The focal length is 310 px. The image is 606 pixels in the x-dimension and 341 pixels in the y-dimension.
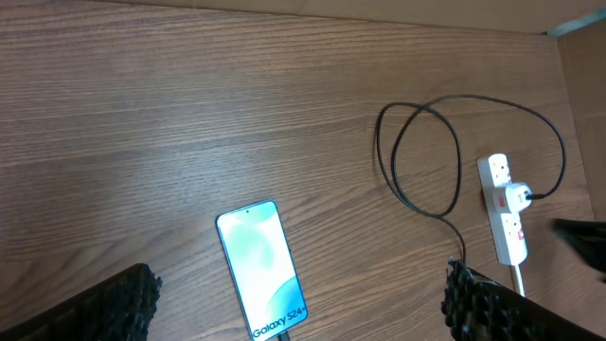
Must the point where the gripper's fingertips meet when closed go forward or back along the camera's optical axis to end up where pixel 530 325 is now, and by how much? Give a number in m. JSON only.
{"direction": "back", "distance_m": 0.033}

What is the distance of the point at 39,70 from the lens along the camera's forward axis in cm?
30.0

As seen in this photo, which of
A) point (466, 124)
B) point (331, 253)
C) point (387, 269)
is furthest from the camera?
point (466, 124)

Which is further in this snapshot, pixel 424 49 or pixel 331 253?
pixel 424 49

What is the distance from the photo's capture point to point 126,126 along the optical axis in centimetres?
32.9

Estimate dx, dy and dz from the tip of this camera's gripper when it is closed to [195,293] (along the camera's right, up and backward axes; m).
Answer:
(-0.119, -0.102, -0.246)

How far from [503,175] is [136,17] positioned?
632 mm

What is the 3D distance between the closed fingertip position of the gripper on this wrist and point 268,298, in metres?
0.301

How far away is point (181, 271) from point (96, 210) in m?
0.107

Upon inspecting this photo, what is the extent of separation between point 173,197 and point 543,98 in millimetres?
833

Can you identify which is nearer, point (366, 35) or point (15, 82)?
point (15, 82)

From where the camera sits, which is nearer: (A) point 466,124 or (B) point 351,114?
(B) point 351,114

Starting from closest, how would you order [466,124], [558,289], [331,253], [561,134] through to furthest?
[331,253]
[466,124]
[558,289]
[561,134]

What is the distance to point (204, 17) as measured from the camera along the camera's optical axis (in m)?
0.380

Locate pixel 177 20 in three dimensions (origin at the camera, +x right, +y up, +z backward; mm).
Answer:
(-151, 180, -365)

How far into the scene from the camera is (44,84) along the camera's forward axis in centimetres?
30.1

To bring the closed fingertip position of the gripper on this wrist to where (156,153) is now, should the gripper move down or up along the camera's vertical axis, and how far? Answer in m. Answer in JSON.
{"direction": "up", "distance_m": 0.053}

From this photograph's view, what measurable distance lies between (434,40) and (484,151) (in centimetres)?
23.4

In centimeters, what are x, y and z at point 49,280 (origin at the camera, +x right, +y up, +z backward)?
(-23.9, -10.3, -28.6)

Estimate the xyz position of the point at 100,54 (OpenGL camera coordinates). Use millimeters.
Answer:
(-217, 124, -325)

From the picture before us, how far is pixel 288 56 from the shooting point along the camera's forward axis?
0.426 m

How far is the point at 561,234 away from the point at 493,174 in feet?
0.459

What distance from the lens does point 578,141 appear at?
0.776m

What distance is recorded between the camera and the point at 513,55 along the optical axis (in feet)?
2.248

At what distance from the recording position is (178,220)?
13.44 inches

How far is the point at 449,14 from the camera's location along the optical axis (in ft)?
1.771
